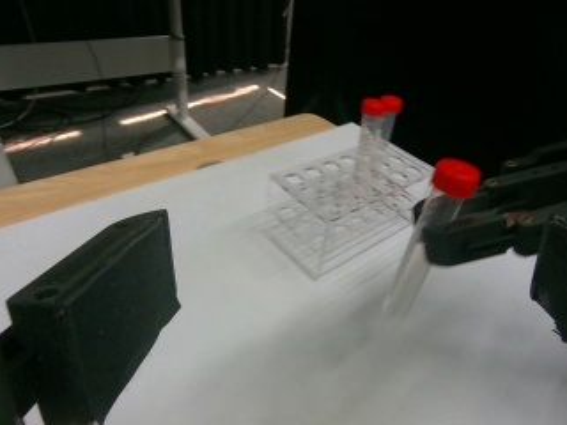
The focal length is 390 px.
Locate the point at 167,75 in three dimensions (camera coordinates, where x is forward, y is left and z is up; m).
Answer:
(2.271, 0.660, 0.789)

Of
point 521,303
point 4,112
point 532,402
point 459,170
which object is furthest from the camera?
point 4,112

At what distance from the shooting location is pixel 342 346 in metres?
0.301

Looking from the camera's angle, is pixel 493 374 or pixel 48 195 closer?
pixel 493 374

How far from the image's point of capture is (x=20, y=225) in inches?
15.00

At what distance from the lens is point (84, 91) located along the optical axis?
2.073 metres

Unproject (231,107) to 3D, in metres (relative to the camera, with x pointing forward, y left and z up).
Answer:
(2.115, 0.277, 0.571)

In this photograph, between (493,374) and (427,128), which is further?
(427,128)

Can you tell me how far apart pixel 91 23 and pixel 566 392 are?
215.3cm

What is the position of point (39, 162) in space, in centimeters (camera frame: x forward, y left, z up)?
(155.6, 93.0, 19.4)

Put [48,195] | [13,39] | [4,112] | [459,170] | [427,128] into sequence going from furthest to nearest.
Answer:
[4,112] → [13,39] → [427,128] → [48,195] → [459,170]

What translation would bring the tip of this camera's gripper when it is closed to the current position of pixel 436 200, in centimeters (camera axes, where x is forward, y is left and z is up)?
(6.7, -5.4, 1.3)

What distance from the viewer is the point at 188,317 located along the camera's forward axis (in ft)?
1.028

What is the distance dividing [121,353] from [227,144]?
0.523 metres

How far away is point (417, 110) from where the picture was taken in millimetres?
1142

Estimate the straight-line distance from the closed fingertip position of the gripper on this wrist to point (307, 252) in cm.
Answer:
27.0

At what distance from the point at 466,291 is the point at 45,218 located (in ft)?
1.358

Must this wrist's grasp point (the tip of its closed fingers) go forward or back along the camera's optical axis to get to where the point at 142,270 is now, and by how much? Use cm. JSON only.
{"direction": "back", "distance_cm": 3.1}

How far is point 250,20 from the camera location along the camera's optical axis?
2371 millimetres

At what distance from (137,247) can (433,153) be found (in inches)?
46.57

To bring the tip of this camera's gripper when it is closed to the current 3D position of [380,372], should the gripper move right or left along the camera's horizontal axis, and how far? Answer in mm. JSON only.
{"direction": "right", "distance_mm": 54}

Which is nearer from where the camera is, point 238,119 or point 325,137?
point 325,137

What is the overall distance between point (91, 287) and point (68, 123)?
201.4cm

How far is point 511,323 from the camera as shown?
0.329 m

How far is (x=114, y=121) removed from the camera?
1.859 meters

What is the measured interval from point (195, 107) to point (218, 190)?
5.719ft

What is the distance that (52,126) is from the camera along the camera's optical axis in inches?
69.49
